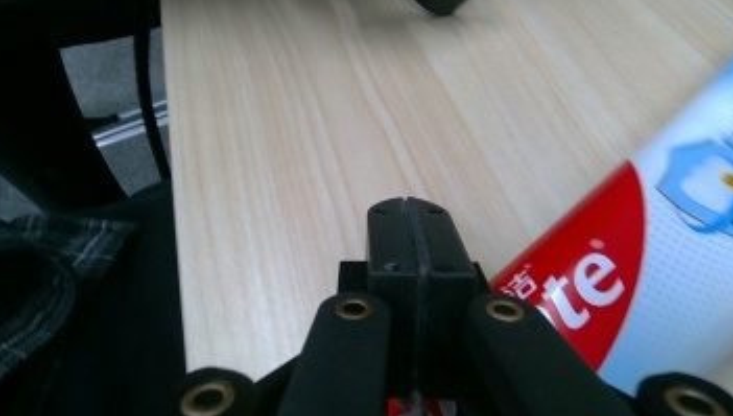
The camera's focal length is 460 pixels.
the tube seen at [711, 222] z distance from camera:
10.1 cm
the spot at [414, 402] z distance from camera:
8.2 cm
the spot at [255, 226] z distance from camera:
15.2 cm
